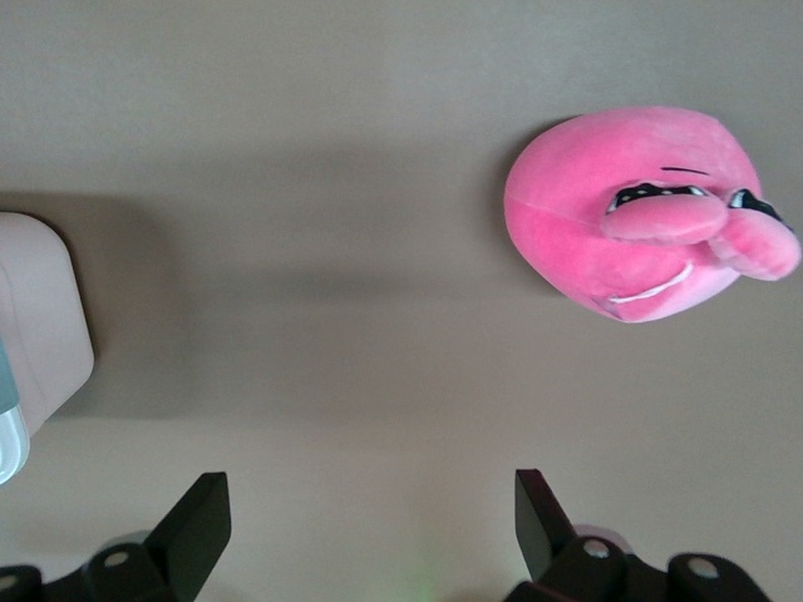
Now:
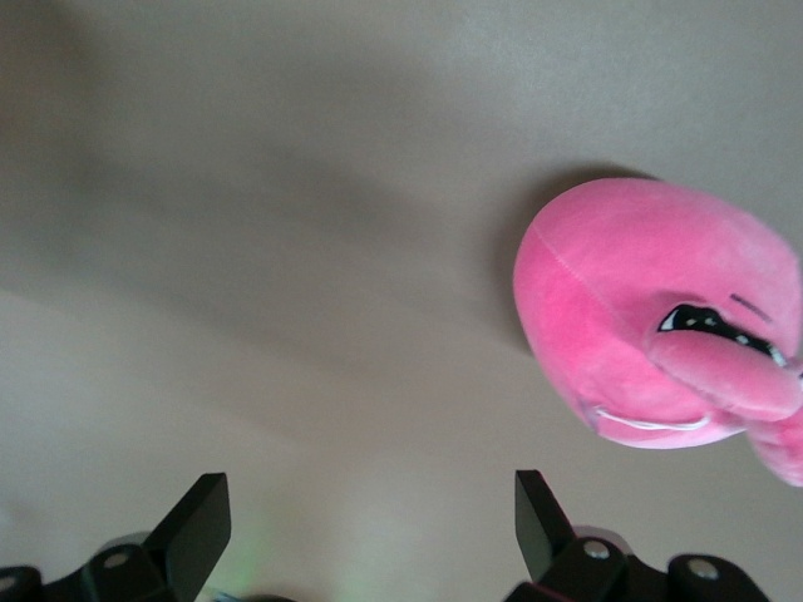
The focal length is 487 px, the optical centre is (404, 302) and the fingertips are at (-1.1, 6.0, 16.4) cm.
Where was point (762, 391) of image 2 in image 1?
[683, 217]
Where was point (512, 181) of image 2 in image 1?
[479, 169]
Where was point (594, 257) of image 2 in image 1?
[549, 190]
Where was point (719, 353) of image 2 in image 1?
[646, 207]
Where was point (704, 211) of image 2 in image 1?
[616, 120]
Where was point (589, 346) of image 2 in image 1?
[577, 254]
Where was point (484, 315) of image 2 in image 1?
[511, 279]
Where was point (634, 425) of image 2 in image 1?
[642, 297]
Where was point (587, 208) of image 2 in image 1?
[533, 160]
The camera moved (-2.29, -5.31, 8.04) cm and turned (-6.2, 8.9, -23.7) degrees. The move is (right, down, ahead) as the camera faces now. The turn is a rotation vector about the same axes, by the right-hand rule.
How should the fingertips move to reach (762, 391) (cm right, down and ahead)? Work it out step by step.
Match in image 1: (683, 217)
Lens distortion: small
Without the rotation = (683, 217) rotated by (6.2, -8.9, 23.7) degrees = (614, 270)
Disparity in x = 614 − 762 = -148 px
Pixels from centre = 614 − 404 = 210 px
Depth = (focal length × move right − pixels from centre × move ahead) / disparity = (487 × (-2.29) − 210 × 8.04) / (-148) = (-1115.23 − 1688.4) / (-148) = -2803.63 / (-148) = 18.9 cm
Right of the camera = (x − centre x) × depth / focal length = (762 − 404) × 18.9 / 487 = 13.9 cm
Down from the camera = (y − centre y) × depth / focal length = (391 − 302) × 18.9 / 487 = 3.5 cm
Offset = (right, down, depth) − fingertips = (13.9, 3.5, 18.9) − (-1.1, 6.0, 16.4) = (15.0, -2.5, 2.5) cm
Would the fingertips close on that exact spot? no
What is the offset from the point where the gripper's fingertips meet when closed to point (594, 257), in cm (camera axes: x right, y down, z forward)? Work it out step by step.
Match in image 1: (549, 190)
Lens distortion: small
Without the rotation = (549, 190) rotated by (6.2, -8.9, 23.7) degrees = (517, 192)
Disparity in x = 517 − 594 = -77 px
Pixels from centre = 517 − 404 = 113 px
Depth = (focal length × move right − pixels from centre × move ahead) / disparity = (487 × (-2.29) − 113 × 8.04) / (-77) = (-1115.23 − 908.52) / (-77) = -2023.75 / (-77) = 26.3 cm
Right of the camera = (x − centre x) × depth / focal length = (594 − 404) × 26.3 / 487 = 10.3 cm
Down from the camera = (y − centre y) × depth / focal length = (257 − 302) × 26.3 / 487 = -2.4 cm
Offset = (right, down, depth) − fingertips = (10.3, -2.4, 26.3) − (-1.1, 6.0, 16.4) = (11.4, -8.4, 9.9) cm
Would the fingertips close on that exact spot? no
